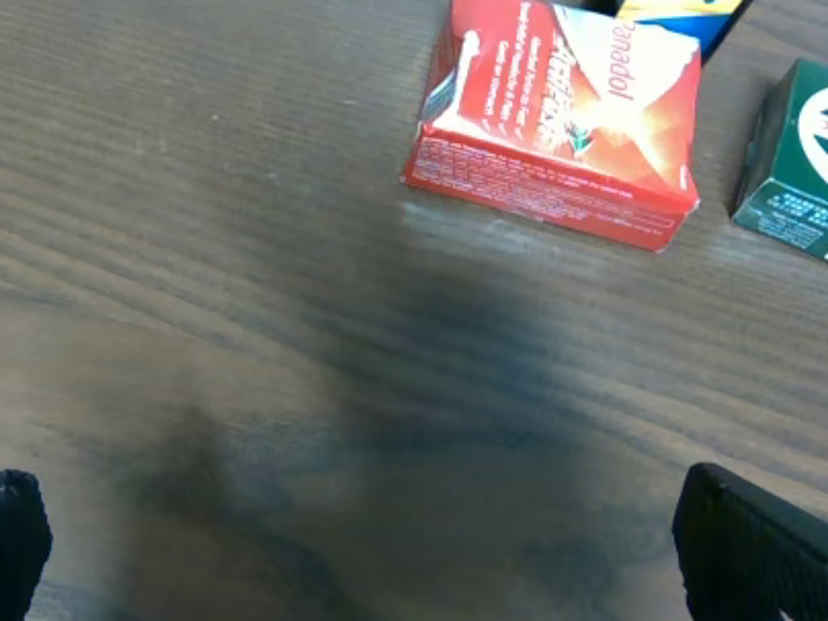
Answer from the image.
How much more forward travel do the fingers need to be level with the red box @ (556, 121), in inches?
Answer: Roughly 5.0 inches
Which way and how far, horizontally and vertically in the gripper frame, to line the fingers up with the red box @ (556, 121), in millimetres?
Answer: Right by 64 millimetres and up by 24 millimetres
